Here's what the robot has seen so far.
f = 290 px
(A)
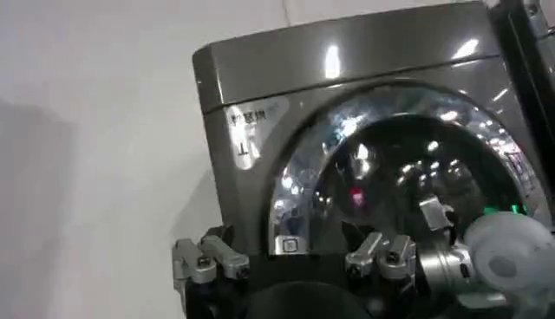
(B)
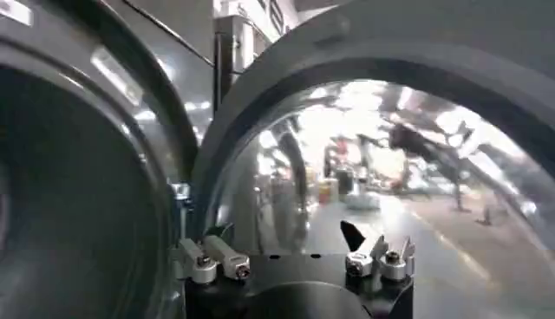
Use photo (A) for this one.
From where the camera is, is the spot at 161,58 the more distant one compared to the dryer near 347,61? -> Yes.
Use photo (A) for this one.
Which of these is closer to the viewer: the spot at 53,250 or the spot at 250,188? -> The spot at 250,188 is the nearer one.
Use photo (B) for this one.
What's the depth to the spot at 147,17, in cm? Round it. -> Approximately 36 centimeters.
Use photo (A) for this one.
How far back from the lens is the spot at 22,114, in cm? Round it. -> Around 109 centimeters.
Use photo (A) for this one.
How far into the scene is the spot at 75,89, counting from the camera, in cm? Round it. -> The camera is 113 centimeters from the spot at 75,89.
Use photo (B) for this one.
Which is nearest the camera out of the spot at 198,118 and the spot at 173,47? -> The spot at 173,47 is closest.
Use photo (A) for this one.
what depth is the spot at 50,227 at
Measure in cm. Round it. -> I'd say 103 centimeters.
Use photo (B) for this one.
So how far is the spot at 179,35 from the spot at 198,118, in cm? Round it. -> I get 13 centimeters.
